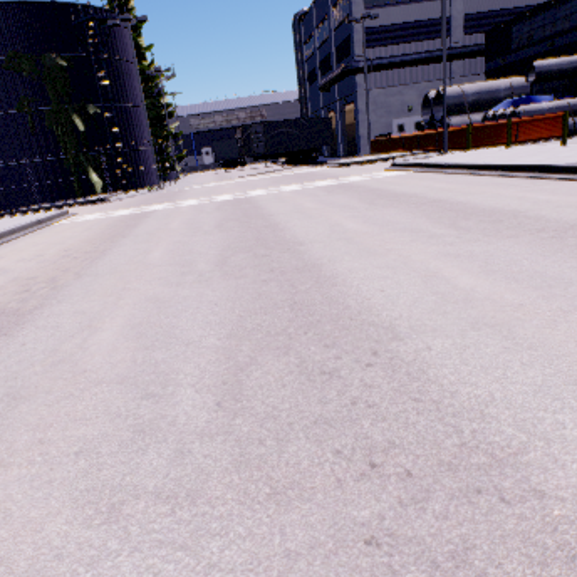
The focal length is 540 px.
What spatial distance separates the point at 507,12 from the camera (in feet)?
158

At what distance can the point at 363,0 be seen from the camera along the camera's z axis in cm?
4634

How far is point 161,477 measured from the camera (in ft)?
8.72

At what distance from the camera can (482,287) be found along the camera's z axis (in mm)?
5406

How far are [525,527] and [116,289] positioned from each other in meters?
6.47

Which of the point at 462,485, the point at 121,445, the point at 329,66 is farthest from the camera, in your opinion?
the point at 329,66

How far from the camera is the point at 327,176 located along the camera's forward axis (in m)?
27.6

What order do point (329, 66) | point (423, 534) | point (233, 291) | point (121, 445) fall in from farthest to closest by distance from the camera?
point (329, 66), point (233, 291), point (121, 445), point (423, 534)

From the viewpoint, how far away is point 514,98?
34.1 m

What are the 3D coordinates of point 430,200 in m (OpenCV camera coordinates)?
(3.19, -1.89, 12.83)

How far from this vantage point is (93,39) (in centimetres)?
3924

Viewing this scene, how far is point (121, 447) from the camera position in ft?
9.91

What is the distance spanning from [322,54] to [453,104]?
2694 cm

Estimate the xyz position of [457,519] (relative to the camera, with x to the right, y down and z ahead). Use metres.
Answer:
(0.69, 0.96, 2.13)

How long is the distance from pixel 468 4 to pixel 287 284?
160 ft

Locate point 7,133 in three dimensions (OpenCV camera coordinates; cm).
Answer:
(-1871, -1002, 3644)

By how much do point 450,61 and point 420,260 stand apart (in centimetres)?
4553

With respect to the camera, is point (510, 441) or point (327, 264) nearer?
point (510, 441)

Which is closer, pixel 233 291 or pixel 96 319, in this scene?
pixel 96 319

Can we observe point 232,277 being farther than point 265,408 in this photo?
Yes

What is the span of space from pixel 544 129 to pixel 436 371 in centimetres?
2998

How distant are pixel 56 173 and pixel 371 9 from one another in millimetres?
27987

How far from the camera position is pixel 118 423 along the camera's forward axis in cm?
333
